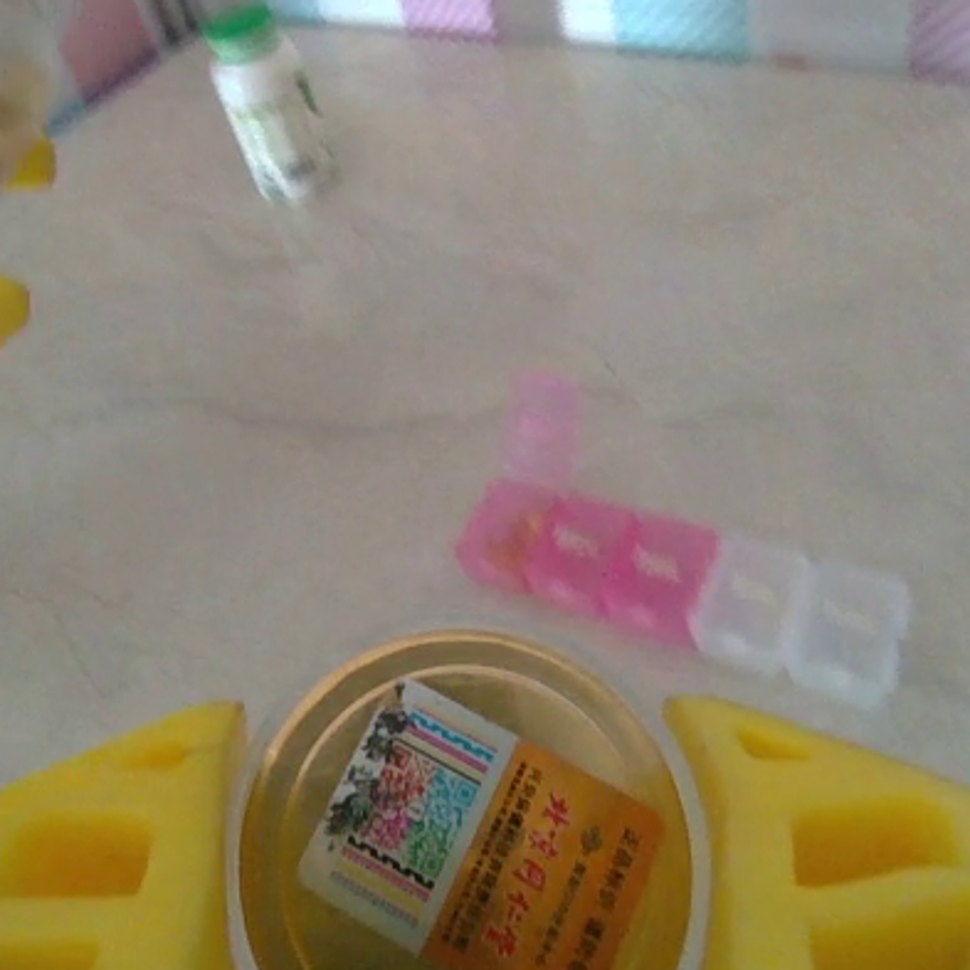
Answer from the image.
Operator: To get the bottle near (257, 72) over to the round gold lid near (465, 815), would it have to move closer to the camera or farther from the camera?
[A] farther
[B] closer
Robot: [B] closer
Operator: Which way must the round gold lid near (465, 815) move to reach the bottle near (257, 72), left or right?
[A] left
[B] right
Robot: [A] left
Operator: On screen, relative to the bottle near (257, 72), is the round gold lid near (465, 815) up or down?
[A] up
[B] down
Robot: [B] down
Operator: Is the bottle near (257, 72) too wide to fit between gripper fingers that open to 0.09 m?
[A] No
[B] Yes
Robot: [A] No
